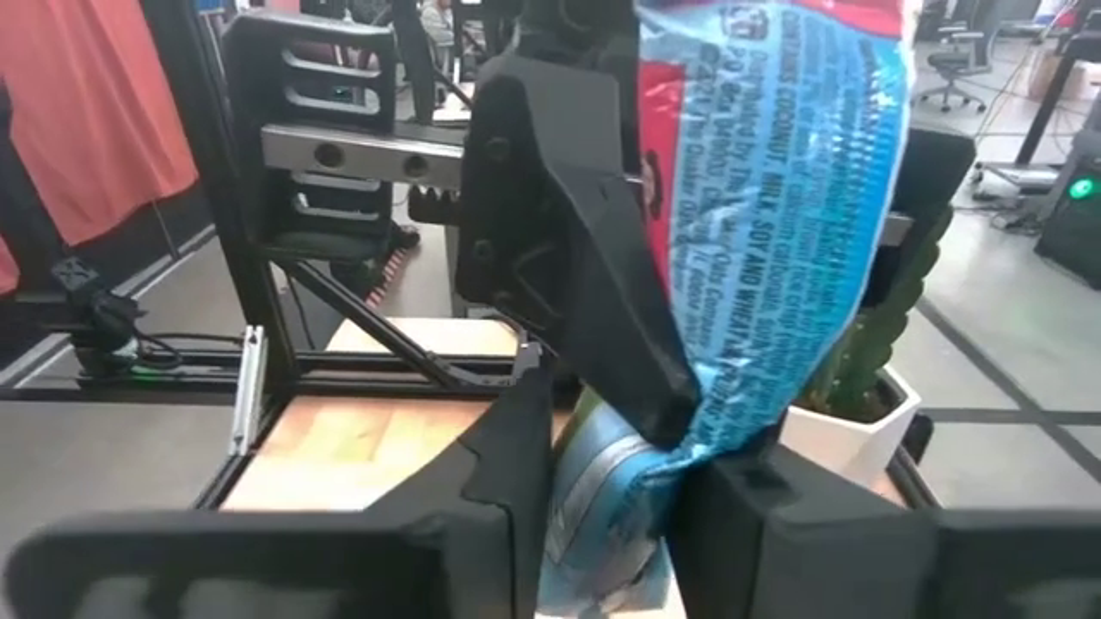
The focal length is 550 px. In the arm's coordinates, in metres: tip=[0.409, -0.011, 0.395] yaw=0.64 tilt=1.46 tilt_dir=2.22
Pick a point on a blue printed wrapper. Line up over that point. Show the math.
Blue printed wrapper: pixel (775, 78)
Going straight down, the gripper lands at: (601, 399)
Gap right in the picture ~ 0.019 m
Gap up in the picture ~ -0.013 m (measured parallel to the ground, though from here the point appears above the landing spot)
Picture right, in the arm's axes = (cos(yaw), sin(yaw)) = (cos(0.64), sin(0.64)) = (0.802, 0.597)
Picture up, in the arm's axes = (-sin(yaw), cos(yaw)) = (-0.597, 0.802)
Move = gap right * picture right + gap up * picture up = 0.019 * (0.802, 0.597) + (-0.013) * (-0.597, 0.802) = (0.023, 0.001) m
Goal = tip + move = (0.409, -0.011) + (0.023, 0.001) = (0.432, -0.010) m
Distance to move = sqrt(0.023**2 + 0.001**2) = 0.023 m
Lined up before moving (within 0.02 m)? 0.023 >= 0.02, so no
